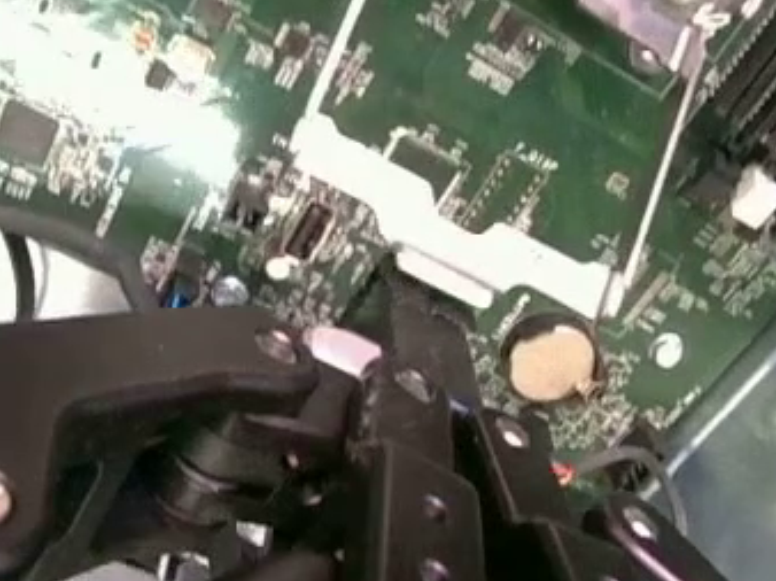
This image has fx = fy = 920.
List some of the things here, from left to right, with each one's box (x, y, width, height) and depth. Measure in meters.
1. black cable: [2, 232, 35, 90], 0.201 m
2. black cable: [574, 446, 115, 89], 0.223 m

